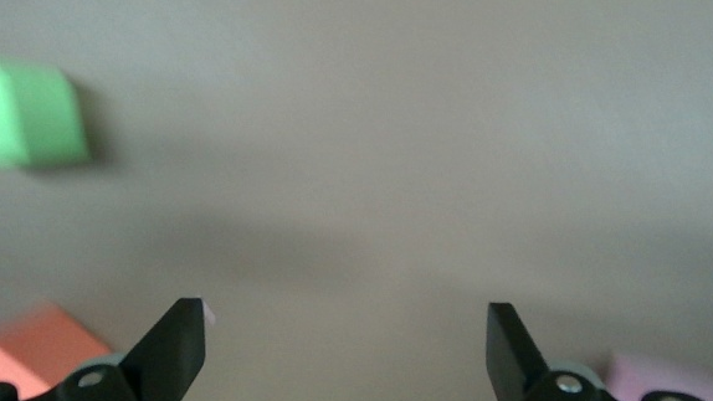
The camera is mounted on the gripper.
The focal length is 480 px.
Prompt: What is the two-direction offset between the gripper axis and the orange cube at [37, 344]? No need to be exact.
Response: Move 22 cm left and 9 cm down.

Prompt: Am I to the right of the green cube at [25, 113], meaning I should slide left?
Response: Yep

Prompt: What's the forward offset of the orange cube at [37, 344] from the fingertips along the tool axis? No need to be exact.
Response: Around 16 cm to go.

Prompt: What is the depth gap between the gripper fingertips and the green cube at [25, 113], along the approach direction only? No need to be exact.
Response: I'd say 15 cm.

